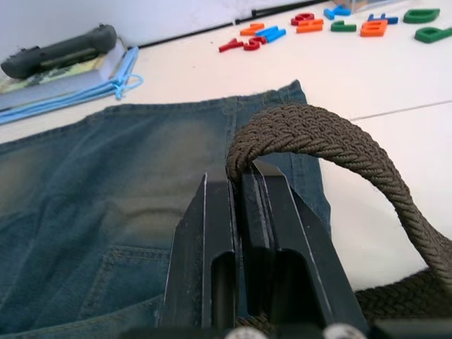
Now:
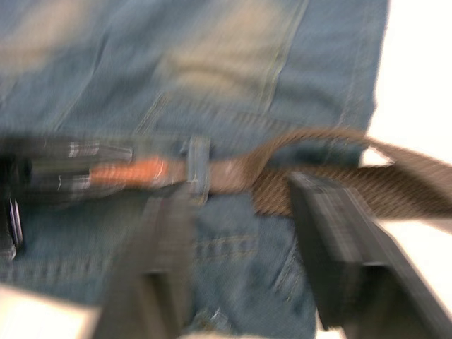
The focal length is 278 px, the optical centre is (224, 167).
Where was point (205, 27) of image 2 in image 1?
[146, 165]
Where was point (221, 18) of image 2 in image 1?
[160, 153]
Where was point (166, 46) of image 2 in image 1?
[110, 195]
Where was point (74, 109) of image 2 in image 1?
[9, 295]
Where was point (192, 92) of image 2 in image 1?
[143, 239]
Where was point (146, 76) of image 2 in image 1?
[92, 233]
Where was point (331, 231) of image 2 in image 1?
on the gripper
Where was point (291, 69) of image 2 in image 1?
hidden
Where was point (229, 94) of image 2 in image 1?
hidden
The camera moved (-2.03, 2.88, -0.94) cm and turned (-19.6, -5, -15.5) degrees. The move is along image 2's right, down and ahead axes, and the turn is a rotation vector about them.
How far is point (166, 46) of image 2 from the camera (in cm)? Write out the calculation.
In image 1: (110, 195)
Lens distortion: small
With the camera's turn undone = (110, 195) rotated by (19.6, 5, 15.5) degrees = (143, 71)
Shift in y = 71 - 46 = 25 px
Pixels from centre = 71 - 167 = -96 px
Depth = (focal length * move down - pixels from centre * move ahead) / shift = (278 * 2.88 - (-96) * (-0.94)) / 25 = (800.64 - 90.24) / 25 = 710.4 / 25 = 28.4 cm
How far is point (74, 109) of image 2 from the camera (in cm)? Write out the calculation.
In image 1: (9, 295)
Lens distortion: small
With the camera's turn undone = (9, 295) rotated by (19.6, 5, 15.5) degrees = (45, 138)
Shift in x = 45 - 74 = -29 px
Pixels from centre = 45 - 224 = -179 px
Depth = (focal length * move right - pixels from centre * move ahead) / shift = (278 * (-2.03) - (-179) * (-0.94)) / (-29) = (-564.34 - 168.26) / (-29) = -732.6 / (-29) = 25.3 cm
